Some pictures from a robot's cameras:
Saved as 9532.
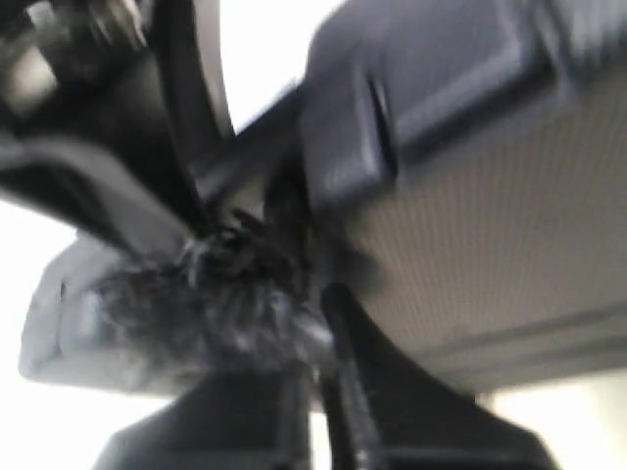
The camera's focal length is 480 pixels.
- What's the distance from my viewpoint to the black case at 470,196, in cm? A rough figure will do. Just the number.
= 9
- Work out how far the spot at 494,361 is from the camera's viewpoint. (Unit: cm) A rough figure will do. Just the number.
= 20
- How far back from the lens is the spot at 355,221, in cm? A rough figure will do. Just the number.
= 10
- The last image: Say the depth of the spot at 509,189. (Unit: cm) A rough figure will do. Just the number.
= 9
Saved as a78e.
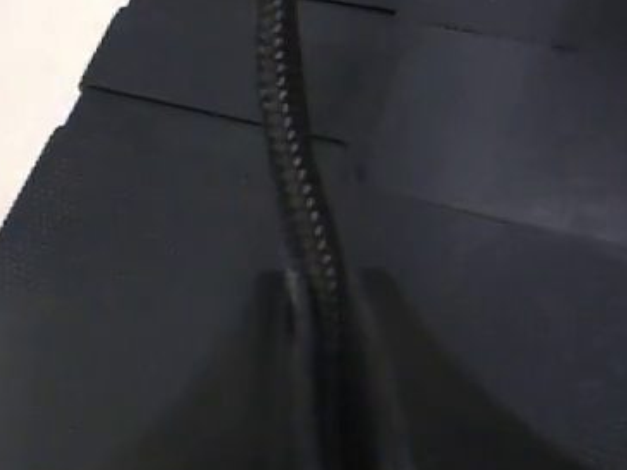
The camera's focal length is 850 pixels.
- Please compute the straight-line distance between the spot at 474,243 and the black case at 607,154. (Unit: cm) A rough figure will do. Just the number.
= 3
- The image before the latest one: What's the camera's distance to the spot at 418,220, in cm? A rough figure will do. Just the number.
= 10
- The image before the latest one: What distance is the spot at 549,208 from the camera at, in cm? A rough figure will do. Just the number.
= 10
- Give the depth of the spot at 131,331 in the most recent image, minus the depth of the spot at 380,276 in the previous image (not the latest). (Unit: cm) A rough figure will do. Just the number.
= 6
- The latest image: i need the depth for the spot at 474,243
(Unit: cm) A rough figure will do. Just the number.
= 18
